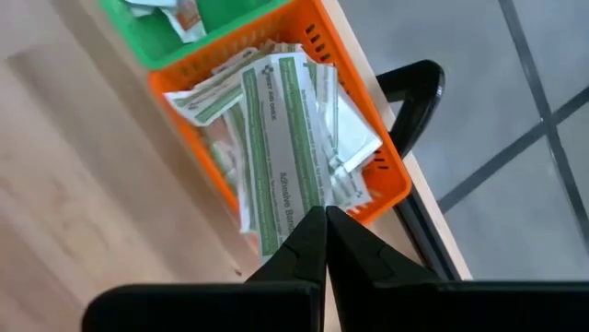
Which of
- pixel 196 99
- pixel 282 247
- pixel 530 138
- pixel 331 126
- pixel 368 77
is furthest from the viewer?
pixel 530 138

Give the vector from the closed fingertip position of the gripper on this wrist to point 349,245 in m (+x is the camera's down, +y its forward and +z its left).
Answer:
(0.001, -0.035, -0.002)

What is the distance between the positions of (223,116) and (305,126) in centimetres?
5.0

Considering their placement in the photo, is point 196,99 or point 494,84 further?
point 494,84

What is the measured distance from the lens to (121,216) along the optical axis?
213 millimetres

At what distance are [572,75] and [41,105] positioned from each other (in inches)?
81.72

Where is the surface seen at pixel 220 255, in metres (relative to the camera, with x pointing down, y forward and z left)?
(0.071, 0.236, 0.063)

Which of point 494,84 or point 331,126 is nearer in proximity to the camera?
point 331,126

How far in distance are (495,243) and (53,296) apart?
1.71 m

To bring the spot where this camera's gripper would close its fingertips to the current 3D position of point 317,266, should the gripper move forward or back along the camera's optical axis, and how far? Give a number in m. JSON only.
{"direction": "back", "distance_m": 0.045}

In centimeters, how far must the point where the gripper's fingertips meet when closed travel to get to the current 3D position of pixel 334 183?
7.4

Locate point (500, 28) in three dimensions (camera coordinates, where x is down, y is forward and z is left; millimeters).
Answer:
(-629, 1347, -912)

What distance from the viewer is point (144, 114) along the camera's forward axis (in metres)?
0.21

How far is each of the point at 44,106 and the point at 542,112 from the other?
1.88 m

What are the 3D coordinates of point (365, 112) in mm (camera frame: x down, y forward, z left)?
(-36, 201, -44)

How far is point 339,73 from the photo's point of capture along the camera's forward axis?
197 mm

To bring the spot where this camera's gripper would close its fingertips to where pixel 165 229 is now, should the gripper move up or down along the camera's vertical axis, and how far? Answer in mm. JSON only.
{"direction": "down", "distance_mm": 29}

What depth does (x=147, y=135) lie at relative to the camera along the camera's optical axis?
21.3 cm

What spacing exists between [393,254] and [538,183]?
6.118 feet

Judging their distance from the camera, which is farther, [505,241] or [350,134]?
[505,241]

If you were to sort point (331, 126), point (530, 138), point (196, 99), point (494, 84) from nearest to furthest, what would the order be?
point (196, 99) → point (331, 126) → point (494, 84) → point (530, 138)

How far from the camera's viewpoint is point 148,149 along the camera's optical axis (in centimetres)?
21.4

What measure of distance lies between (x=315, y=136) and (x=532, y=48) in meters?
1.74

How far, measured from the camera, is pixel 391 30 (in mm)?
1193

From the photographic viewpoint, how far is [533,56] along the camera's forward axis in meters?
1.42

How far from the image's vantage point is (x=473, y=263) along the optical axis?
142.4 cm

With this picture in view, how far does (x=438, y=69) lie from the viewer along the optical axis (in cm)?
22.9
